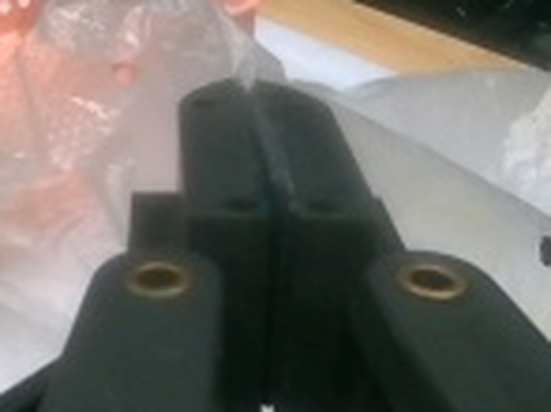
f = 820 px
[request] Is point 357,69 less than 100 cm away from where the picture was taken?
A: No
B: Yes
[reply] B: Yes
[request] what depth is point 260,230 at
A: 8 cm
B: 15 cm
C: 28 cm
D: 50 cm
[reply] A: 8 cm
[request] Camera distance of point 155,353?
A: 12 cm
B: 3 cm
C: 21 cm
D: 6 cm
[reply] D: 6 cm
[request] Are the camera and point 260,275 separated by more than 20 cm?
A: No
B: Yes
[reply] A: No
